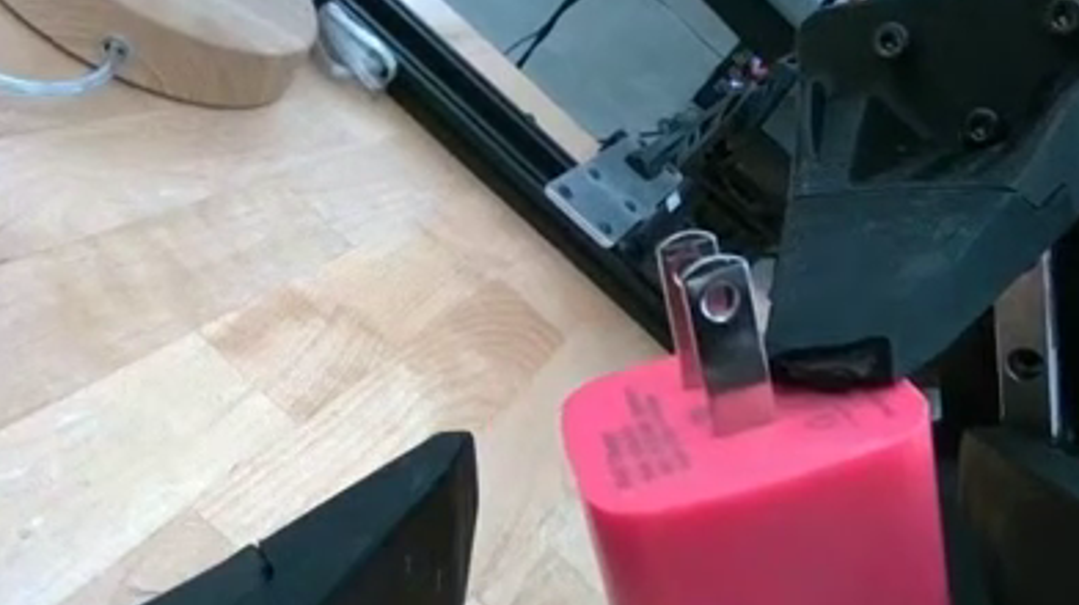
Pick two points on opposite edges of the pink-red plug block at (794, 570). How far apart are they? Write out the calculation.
Actual span ≈ 3.2 cm
Edges: (610, 589), (941, 556)
Span in pixels = sqrt((941 - 610)^2 + (589 - 556)^2) = 333 px
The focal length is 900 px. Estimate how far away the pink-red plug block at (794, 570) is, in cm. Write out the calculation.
Distance = focal length * actual span / span in pixels = 900 * 3.2 / 333 = 8.6 cm
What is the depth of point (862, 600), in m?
0.085
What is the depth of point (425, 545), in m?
0.087
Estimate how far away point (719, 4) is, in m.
0.924
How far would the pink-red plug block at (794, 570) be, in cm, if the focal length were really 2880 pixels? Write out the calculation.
Distance = focal length * actual span / span in pixels = 2880 * 3.2 / 333 = 27.7 cm
